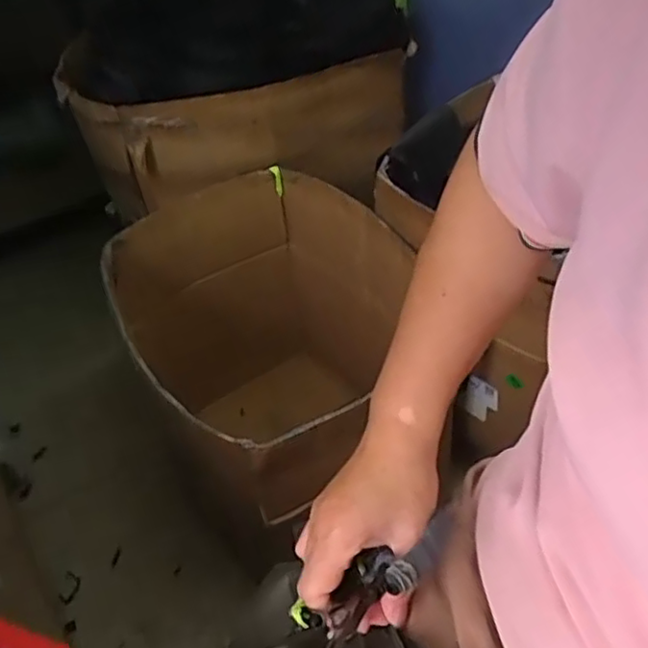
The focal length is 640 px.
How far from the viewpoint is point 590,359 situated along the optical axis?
0.26m

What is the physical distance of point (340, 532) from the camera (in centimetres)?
37.8

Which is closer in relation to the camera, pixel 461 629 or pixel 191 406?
pixel 461 629

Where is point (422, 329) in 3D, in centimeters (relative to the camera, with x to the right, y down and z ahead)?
(6.4, 0.3, 42.1)

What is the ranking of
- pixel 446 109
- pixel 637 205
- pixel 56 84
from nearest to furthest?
1. pixel 637 205
2. pixel 446 109
3. pixel 56 84

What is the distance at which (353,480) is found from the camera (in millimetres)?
393

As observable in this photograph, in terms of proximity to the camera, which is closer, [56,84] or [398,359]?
[398,359]

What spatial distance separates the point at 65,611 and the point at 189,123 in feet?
2.88

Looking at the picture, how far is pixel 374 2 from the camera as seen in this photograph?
1393 millimetres

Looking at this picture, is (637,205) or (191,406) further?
(191,406)

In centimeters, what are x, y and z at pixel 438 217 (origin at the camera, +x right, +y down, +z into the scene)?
(7.8, -7.2, 43.9)

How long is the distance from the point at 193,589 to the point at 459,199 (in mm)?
910

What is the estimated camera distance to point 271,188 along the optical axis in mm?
1154

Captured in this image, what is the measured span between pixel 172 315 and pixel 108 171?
1.098ft

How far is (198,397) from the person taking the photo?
1311 mm

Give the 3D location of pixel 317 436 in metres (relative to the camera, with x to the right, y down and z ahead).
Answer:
(-0.008, 0.138, 0.784)

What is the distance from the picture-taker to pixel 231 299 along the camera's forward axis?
4.142ft

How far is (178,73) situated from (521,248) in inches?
34.35

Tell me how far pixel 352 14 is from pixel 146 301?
0.76 m

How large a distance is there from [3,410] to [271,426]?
0.54 meters

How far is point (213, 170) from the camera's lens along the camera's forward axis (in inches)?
49.44

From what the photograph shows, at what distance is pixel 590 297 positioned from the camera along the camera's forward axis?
26.6 centimetres

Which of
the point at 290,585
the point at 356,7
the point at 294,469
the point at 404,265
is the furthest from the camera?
the point at 356,7
